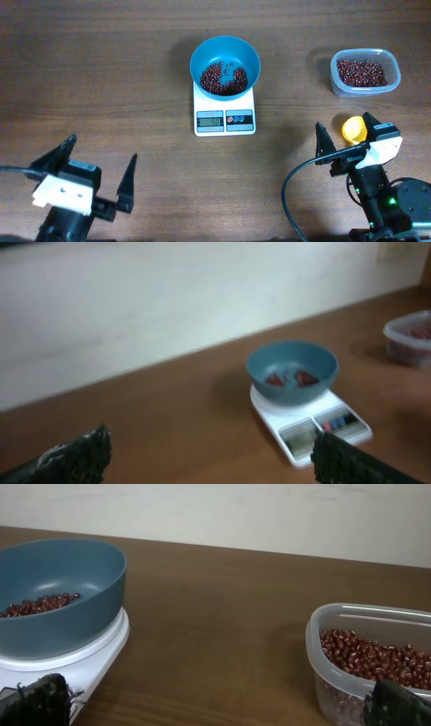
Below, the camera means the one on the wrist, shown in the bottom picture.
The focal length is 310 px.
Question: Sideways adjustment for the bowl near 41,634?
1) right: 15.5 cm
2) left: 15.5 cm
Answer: 2)

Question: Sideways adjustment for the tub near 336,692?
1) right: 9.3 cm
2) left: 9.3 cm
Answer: 1)

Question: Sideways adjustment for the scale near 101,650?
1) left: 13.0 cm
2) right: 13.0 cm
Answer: 1)

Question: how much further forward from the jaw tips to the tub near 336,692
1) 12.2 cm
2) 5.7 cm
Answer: 1)

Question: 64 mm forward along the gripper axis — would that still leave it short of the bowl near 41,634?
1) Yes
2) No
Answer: 1)

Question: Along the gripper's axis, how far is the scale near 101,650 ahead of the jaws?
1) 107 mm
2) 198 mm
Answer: 2)

